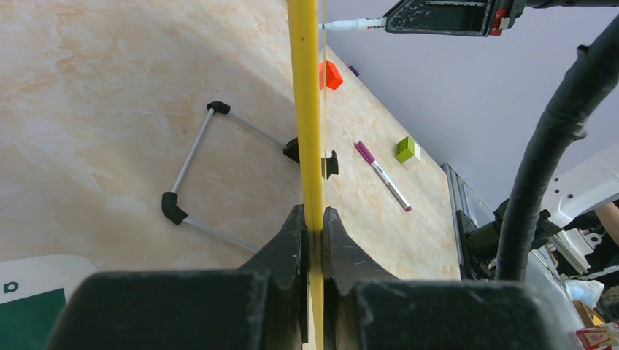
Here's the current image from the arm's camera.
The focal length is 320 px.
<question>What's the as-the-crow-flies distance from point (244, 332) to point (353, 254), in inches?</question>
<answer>2.3 in.</answer>
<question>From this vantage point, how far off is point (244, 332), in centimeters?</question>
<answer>3.4 cm.</answer>
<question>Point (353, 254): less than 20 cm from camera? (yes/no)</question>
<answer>Yes.</answer>
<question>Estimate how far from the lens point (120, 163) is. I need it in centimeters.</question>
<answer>22.8 cm.</answer>
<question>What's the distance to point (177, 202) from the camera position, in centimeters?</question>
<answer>24.2 cm.</answer>
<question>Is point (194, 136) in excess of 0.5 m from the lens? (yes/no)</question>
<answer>No.</answer>
